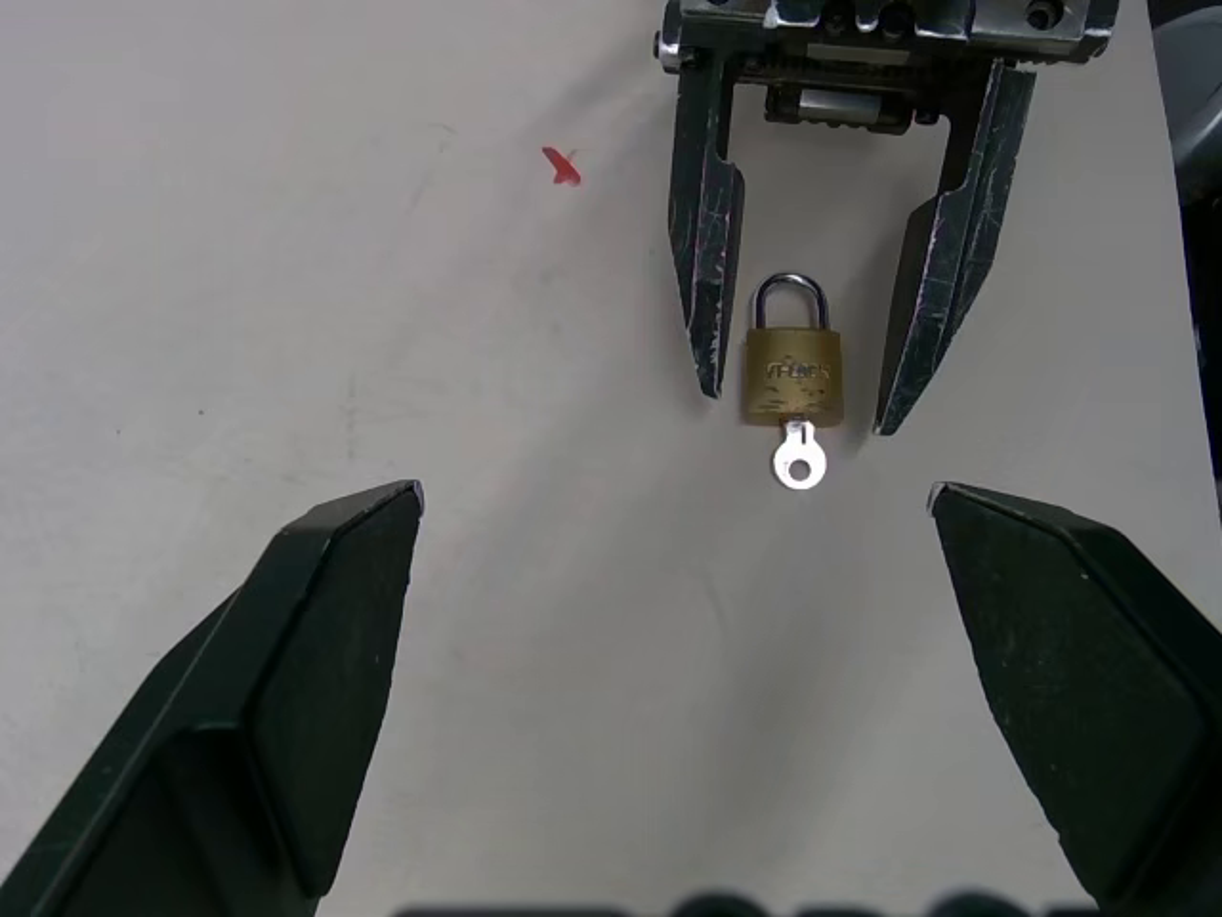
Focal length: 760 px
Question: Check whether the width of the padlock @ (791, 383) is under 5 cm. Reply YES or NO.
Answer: YES

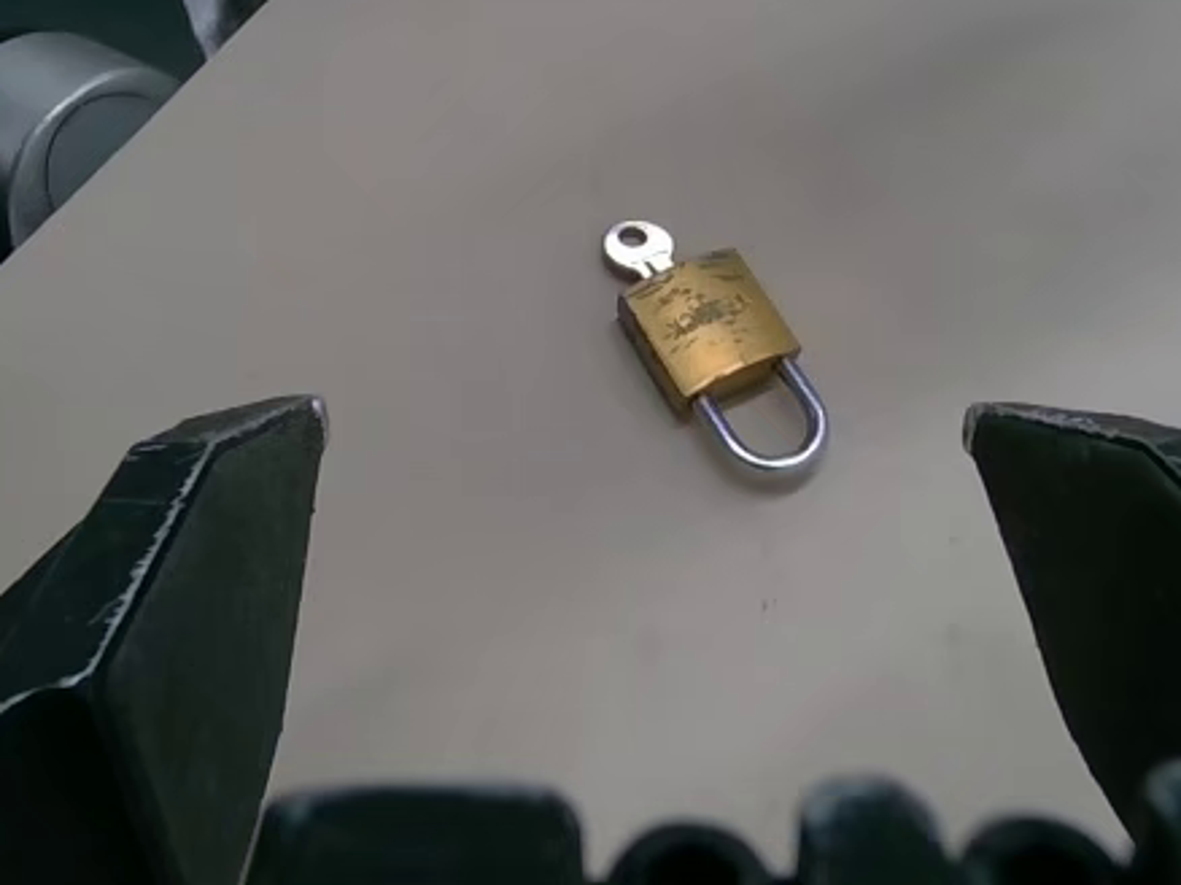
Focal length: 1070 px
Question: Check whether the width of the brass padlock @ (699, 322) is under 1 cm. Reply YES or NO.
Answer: NO

